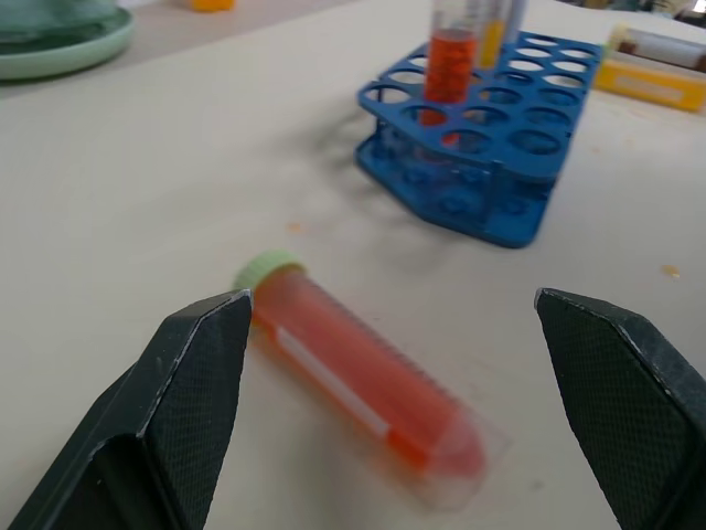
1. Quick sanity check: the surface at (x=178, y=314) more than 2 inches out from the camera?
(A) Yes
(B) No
(A)
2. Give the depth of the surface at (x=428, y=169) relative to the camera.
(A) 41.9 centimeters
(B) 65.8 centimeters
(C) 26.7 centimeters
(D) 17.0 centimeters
(C)
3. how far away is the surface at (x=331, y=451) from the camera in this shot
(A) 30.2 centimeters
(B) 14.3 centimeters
(B)
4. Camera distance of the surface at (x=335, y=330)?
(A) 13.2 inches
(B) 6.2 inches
(B)
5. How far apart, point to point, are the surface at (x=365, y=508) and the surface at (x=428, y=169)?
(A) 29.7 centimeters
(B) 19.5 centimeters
(B)
